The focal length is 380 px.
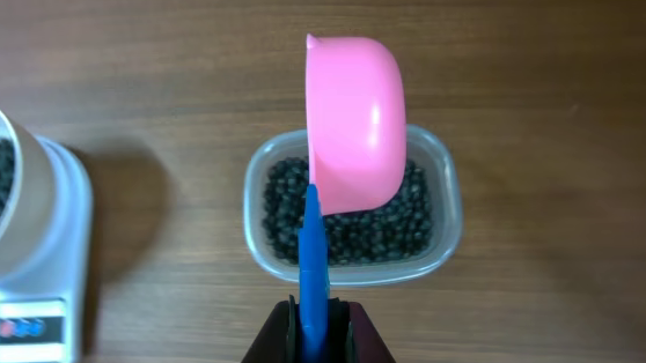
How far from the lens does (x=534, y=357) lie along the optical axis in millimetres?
307

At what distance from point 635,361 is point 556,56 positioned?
0.923 ft

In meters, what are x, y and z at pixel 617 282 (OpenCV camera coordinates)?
(0.251, 0.086, 0.317)

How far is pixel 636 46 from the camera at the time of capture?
36.9 centimetres

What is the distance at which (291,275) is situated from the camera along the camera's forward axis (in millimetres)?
273

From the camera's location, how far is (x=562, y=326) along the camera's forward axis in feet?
1.023

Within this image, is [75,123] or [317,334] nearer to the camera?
[317,334]

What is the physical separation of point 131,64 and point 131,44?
0.084ft

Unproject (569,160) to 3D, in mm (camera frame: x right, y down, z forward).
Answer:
(228, -20, 346)

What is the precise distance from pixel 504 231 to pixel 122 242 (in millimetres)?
359

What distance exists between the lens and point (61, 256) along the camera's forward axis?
338 mm

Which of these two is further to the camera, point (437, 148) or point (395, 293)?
point (395, 293)

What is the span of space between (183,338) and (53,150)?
217 mm

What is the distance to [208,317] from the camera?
0.337m

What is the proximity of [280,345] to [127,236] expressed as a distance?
347mm

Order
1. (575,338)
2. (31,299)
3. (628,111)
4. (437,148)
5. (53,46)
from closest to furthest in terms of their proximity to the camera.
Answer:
(437,148) → (575,338) → (31,299) → (628,111) → (53,46)

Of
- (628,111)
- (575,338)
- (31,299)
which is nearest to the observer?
(575,338)

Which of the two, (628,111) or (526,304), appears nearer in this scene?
(526,304)

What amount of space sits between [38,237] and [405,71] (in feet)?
1.213

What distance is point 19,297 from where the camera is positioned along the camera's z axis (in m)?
0.333

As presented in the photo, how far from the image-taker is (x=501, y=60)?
0.377 meters

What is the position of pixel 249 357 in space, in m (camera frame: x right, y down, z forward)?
(-0.013, 0.031, 0.066)

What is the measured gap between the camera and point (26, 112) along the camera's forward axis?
409 mm
